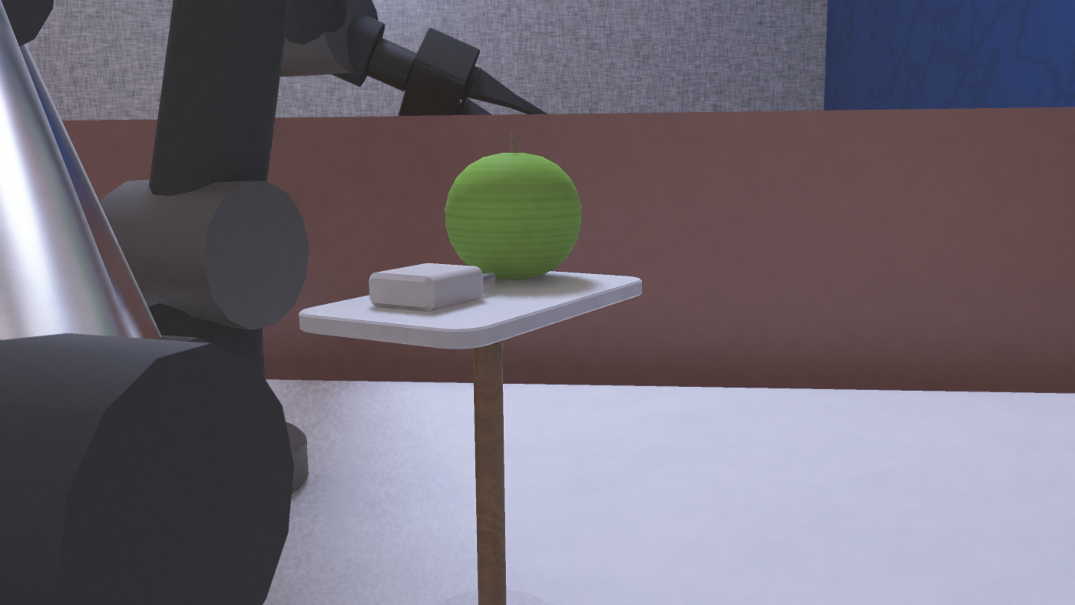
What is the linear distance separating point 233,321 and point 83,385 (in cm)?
46.0

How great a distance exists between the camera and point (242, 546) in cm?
23.8

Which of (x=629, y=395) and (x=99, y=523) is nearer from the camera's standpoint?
(x=99, y=523)

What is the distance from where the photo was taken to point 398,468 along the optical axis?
757mm

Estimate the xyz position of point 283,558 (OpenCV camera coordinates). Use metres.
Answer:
(-0.152, 0.153, 0.595)

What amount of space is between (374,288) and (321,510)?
0.290 m

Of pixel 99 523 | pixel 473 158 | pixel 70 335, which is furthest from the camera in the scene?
pixel 473 158

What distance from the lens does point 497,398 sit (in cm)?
47.9

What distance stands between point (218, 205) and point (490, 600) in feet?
1.016

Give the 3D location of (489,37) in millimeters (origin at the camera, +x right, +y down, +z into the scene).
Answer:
(-185, -1025, 3834)

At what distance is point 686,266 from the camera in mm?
1072

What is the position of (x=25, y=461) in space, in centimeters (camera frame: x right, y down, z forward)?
(-10.0, 3.1, 19.3)

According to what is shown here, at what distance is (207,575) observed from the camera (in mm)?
226

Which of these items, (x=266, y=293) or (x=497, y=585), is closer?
(x=497, y=585)

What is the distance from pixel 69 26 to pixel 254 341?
3.448 metres

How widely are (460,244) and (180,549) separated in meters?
0.301

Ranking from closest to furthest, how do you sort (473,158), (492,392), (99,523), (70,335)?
(99,523), (70,335), (492,392), (473,158)

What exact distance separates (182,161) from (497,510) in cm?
33.9

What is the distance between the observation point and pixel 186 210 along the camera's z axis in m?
0.642

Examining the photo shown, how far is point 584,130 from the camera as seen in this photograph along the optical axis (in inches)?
41.78

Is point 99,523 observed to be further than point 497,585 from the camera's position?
No

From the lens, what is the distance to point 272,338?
1.138 meters

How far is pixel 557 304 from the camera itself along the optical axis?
1.446 ft
